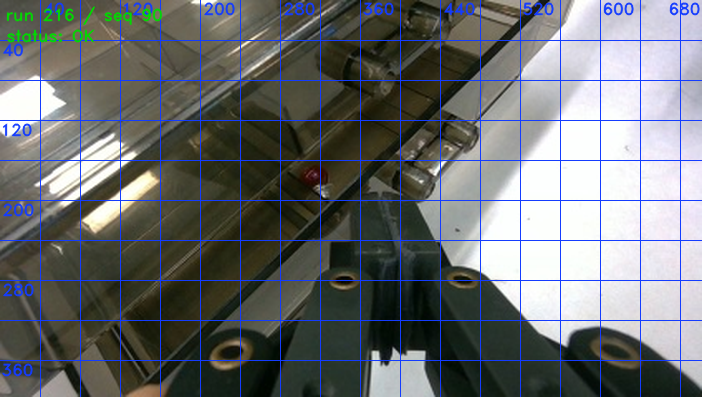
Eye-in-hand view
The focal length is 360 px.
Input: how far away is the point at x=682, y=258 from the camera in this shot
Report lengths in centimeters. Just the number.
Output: 14.2
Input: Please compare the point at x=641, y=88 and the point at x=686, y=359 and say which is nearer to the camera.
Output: point at x=686, y=359
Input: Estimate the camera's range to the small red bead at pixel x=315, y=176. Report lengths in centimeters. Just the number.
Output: 17.9
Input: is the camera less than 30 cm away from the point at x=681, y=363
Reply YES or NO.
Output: YES
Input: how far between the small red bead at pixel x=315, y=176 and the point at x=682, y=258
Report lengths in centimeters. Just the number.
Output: 15.8
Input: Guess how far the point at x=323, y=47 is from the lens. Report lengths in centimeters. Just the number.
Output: 8.4
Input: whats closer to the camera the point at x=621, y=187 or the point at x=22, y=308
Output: point at x=22, y=308
